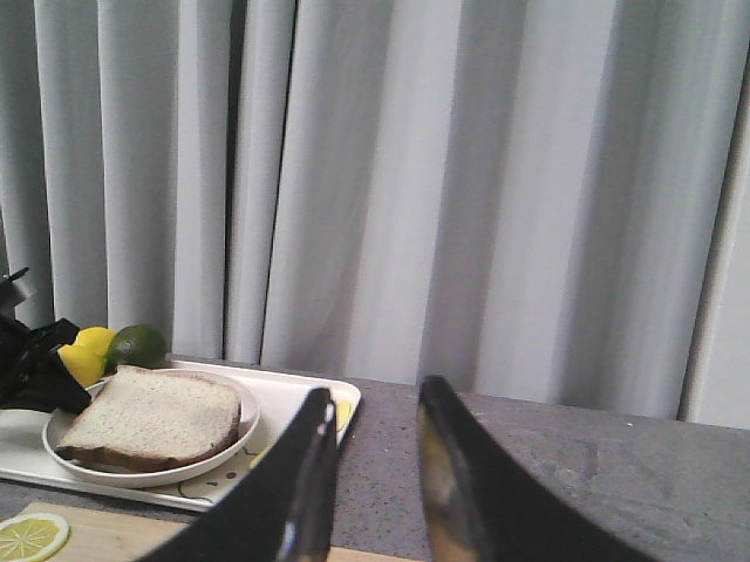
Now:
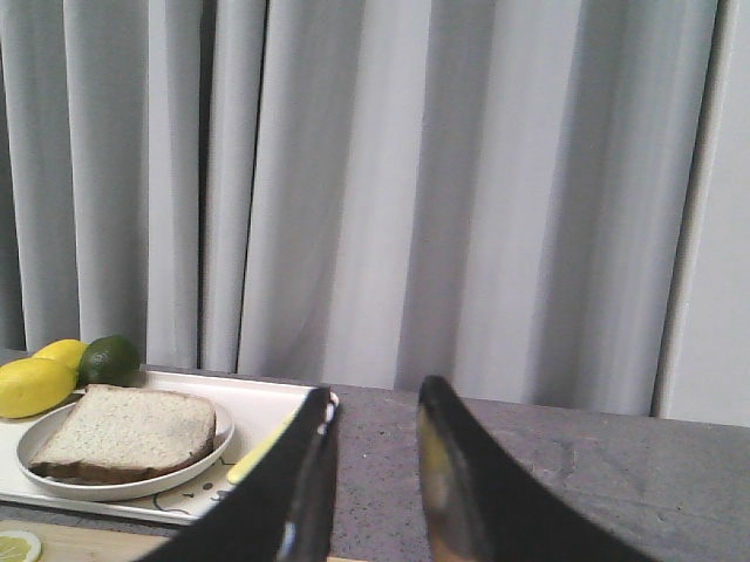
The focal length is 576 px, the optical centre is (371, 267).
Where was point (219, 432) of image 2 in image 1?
[245, 420]
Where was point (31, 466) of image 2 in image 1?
[57, 449]
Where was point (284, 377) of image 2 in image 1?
[307, 370]
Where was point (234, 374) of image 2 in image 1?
[258, 365]
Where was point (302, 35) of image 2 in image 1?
[332, 29]
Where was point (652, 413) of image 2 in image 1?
[679, 417]
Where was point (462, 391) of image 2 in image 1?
[485, 389]
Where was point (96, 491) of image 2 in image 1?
[120, 478]
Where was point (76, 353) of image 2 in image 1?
[104, 340]
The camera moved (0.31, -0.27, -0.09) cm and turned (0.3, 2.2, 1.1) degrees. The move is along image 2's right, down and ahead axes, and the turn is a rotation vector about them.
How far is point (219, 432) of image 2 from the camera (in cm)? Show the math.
In image 1: (245, 420)
Lens distortion: small
With the camera's turn undone = (245, 420) rotated by (-0.3, -2.2, -1.1) degrees = (224, 427)
Parallax in x = 224 - 219 = 5 px, too small to triangulate
Depth: about 61.2 cm
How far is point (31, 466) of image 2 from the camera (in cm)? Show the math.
In image 1: (57, 449)
Lens distortion: small
With the camera's turn undone = (57, 449) rotated by (-0.3, -2.2, -1.1) degrees = (31, 463)
Parallax in y = 463 - 466 = -3 px, too small to triangulate
Depth: about 49.2 cm
